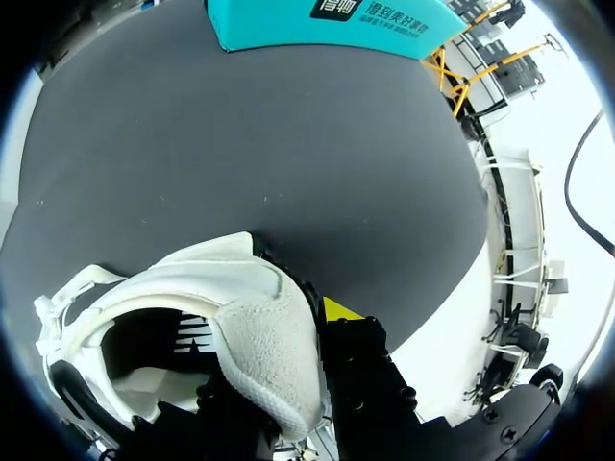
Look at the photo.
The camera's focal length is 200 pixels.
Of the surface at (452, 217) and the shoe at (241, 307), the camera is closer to the shoe at (241, 307).
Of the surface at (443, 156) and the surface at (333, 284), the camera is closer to the surface at (333, 284).
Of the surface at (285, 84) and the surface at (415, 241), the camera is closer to the surface at (285, 84).
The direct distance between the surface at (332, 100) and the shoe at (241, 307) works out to 22 centimeters.
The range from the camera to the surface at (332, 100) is 19 centimeters.
